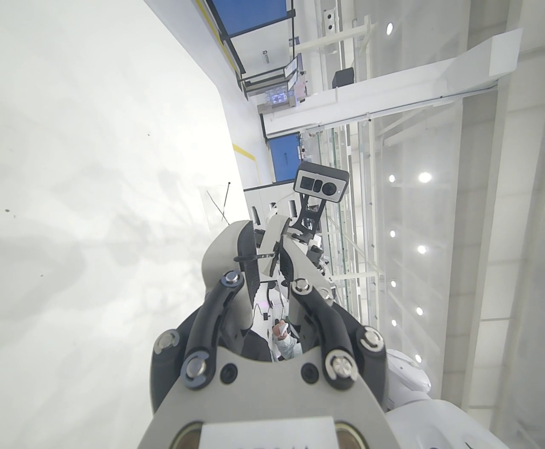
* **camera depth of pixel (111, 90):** 0.8 ft
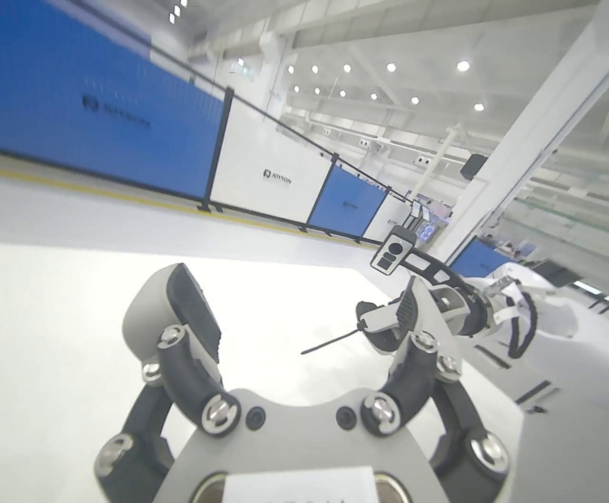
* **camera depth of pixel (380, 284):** 7.9 ft
